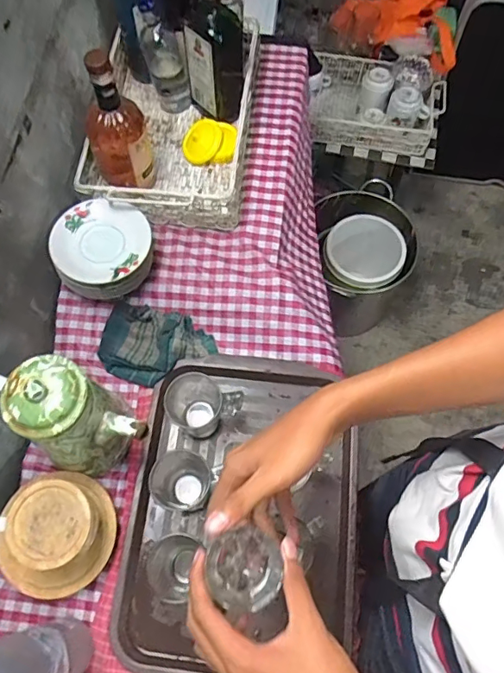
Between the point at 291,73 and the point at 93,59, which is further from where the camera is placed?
the point at 291,73

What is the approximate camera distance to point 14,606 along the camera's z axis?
639mm

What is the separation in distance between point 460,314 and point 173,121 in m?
1.180

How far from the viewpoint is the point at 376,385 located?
388 mm

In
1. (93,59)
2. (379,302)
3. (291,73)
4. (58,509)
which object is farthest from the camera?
(379,302)

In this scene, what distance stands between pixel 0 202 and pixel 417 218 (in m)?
1.523

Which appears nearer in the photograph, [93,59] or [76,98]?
[93,59]

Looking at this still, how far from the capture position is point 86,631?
2.048 ft

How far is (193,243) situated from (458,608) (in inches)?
25.46

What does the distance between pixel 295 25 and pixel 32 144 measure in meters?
1.074

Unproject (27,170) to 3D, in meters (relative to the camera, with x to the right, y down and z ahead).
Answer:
(-0.312, -0.229, 0.684)

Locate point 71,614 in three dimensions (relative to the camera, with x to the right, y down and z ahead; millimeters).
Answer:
(-240, 369, 638)

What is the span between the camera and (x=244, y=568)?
15.40 inches

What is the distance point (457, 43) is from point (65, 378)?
59.40 inches

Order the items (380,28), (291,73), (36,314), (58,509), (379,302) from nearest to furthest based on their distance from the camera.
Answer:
(58,509) < (36,314) < (291,73) < (380,28) < (379,302)

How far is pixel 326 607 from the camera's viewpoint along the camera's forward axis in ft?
2.121

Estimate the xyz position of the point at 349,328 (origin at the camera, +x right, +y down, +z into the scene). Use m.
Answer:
(0.322, -0.025, 1.630)

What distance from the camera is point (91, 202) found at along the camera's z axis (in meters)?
0.760

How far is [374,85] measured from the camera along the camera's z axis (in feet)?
4.366

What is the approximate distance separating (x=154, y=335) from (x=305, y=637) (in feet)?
1.699

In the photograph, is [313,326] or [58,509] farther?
[313,326]

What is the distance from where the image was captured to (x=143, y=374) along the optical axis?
0.746 metres

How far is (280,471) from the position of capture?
1.221 feet
